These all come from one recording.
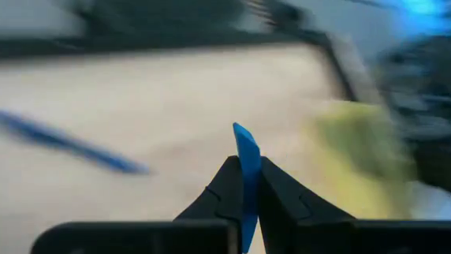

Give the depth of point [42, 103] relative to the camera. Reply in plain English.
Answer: Close to 22.6 cm.
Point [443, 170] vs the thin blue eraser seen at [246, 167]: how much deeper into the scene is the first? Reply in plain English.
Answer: Estimated 40.0 cm.
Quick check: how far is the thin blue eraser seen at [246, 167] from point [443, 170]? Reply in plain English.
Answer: About 58.4 cm, straight-line.
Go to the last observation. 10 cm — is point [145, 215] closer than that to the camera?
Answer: nope
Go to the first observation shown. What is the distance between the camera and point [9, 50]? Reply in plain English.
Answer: It's roughly 22.2 cm from the lens.
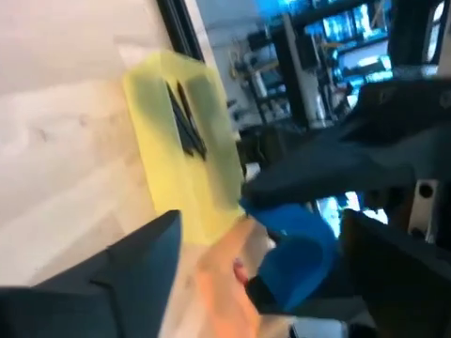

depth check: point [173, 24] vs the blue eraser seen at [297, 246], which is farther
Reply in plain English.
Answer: Point [173, 24].
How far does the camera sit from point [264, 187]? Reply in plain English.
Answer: It's about 9.2 cm away.
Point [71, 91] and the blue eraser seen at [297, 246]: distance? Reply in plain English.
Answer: Close to 31.3 cm.
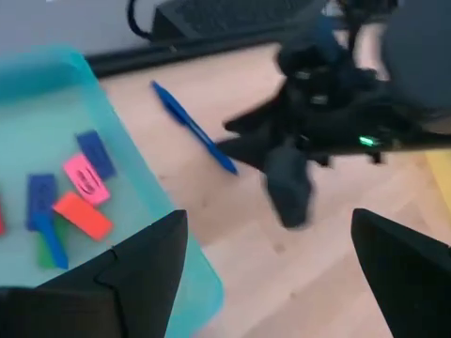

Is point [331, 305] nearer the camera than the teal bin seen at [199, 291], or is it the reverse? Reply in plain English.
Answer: Should be the teal bin seen at [199, 291].
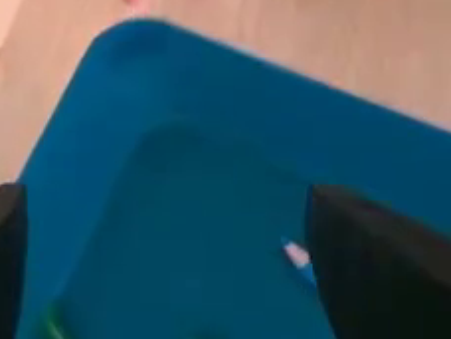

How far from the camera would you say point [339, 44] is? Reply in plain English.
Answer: Looks like 26.3 cm.
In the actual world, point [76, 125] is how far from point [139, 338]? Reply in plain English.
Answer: Roughly 8.2 cm in a straight line.
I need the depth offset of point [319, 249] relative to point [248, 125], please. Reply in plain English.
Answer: Just about -14.1 cm.
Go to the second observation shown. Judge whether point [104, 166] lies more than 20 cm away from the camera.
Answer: yep
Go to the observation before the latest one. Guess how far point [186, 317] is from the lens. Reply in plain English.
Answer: Depth: 28.4 cm.
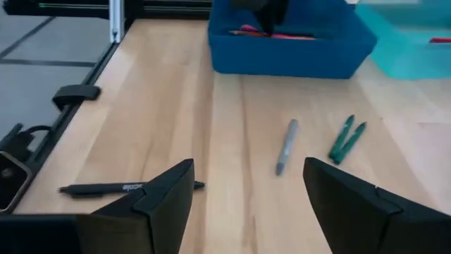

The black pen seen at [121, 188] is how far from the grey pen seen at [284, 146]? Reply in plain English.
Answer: It's about 18.6 cm.
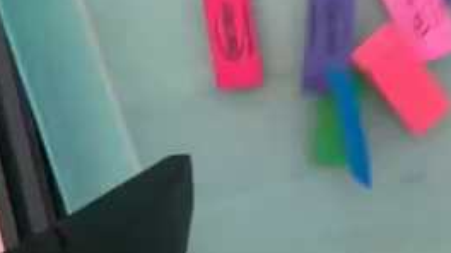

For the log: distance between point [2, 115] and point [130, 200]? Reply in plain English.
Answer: My estimate is 16.9 cm.
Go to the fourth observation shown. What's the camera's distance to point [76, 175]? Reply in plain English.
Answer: The depth is 24.3 cm.
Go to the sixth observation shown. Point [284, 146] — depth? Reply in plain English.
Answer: Point [284, 146] sits about 24.1 cm away.
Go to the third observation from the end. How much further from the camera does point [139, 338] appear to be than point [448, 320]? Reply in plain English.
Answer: I'd say 16.0 cm.
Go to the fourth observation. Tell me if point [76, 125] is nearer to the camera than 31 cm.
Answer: yep
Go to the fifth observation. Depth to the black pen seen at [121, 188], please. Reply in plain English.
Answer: Maybe 22.9 cm.
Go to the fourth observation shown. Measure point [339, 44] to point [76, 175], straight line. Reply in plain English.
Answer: Estimated: 11.6 cm.
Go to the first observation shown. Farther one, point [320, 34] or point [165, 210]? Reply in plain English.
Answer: Point [320, 34] is deeper.
